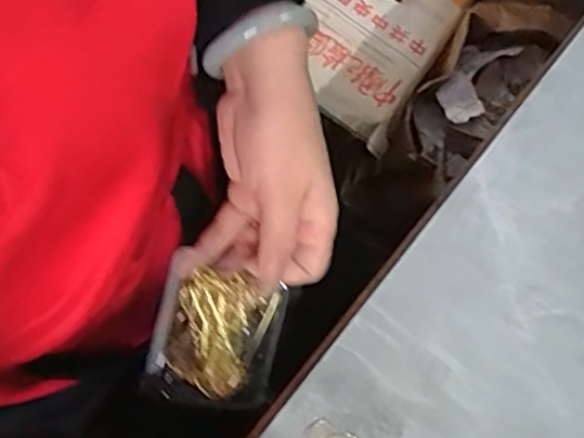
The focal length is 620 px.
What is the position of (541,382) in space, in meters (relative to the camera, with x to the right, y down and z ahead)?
(0.129, 0.085, 0.322)

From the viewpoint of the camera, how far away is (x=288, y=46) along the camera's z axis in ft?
1.076

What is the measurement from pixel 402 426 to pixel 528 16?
1.663 ft

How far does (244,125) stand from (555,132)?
0.176 meters

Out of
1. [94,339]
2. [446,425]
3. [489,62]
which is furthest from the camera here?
[489,62]

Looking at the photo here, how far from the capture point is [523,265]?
13.12 inches

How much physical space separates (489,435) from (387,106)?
0.395 m

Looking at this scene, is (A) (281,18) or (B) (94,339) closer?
(A) (281,18)

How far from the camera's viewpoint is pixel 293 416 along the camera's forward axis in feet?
1.034

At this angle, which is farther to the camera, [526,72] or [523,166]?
[526,72]

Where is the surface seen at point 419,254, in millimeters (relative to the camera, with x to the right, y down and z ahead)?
(68, 19, 331)

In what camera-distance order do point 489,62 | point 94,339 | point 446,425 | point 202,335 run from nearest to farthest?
point 446,425 < point 202,335 < point 94,339 < point 489,62

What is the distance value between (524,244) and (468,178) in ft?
0.154

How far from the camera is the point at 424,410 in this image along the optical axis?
0.317m

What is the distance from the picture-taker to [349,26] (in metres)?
0.654

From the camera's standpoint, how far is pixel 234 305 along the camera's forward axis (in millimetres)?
358

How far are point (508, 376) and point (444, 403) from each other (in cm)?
3.7

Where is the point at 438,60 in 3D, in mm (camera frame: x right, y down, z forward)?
(159, -172, 675)

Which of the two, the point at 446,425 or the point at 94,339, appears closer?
the point at 446,425

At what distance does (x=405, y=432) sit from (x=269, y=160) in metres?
0.154

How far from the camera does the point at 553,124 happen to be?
354mm

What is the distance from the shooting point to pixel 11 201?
23.8 cm

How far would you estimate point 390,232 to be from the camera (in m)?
0.693
